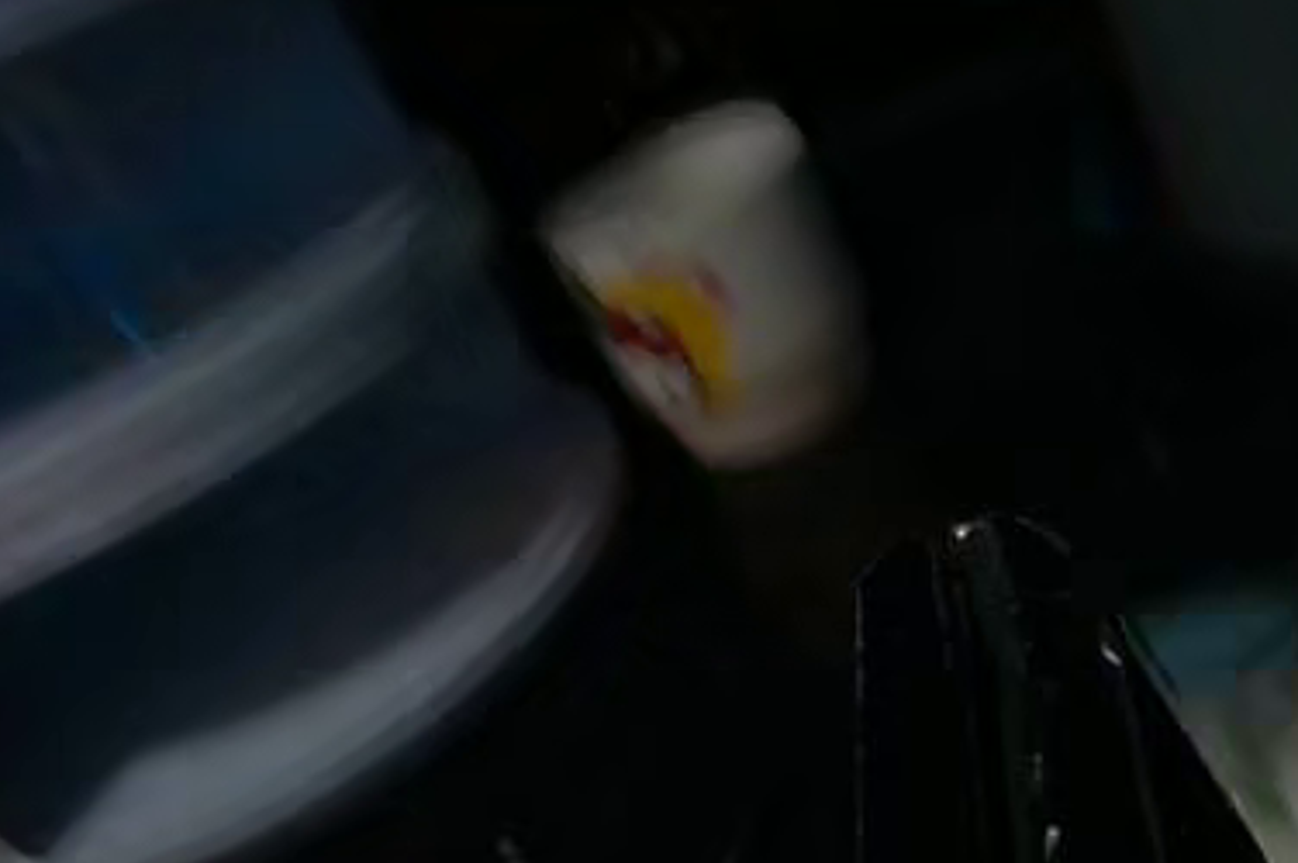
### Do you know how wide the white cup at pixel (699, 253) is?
About 3.0 inches

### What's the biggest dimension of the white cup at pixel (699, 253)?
About 4.5 inches

